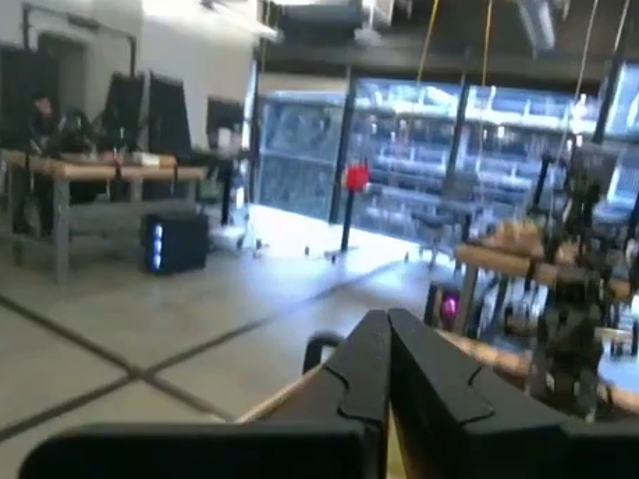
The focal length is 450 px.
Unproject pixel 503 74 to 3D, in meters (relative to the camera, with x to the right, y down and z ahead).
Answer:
(1.980, -1.775, 4.737)

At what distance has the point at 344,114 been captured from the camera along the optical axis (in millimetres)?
5551

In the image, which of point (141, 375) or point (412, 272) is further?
point (412, 272)

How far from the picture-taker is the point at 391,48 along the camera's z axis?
5230 millimetres

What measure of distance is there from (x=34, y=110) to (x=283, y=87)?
2900mm

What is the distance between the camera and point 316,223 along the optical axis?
582.7cm

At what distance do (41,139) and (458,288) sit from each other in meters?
3.275

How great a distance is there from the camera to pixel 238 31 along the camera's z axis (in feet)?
18.085

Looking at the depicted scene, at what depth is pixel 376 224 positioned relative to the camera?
18.111ft

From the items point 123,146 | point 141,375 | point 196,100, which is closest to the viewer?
point 141,375

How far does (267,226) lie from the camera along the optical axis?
19.162ft

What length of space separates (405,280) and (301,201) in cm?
190.2

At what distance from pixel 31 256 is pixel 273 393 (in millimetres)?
2784

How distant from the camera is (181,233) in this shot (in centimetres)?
398.5

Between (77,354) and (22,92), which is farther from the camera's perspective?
(22,92)

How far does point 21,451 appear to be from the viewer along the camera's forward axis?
5.784 ft

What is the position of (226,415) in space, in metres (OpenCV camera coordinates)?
(-0.433, 0.825, 2.125)

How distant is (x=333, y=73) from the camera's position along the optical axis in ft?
18.276

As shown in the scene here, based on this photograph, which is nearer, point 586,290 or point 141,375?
point 586,290

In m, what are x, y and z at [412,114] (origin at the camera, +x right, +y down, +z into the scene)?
(1.089, -1.445, 5.197)

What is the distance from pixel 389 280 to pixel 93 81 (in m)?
3.572

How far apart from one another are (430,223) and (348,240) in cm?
101.0

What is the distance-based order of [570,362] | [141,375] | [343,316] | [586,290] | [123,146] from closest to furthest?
[586,290] → [570,362] → [141,375] → [343,316] → [123,146]
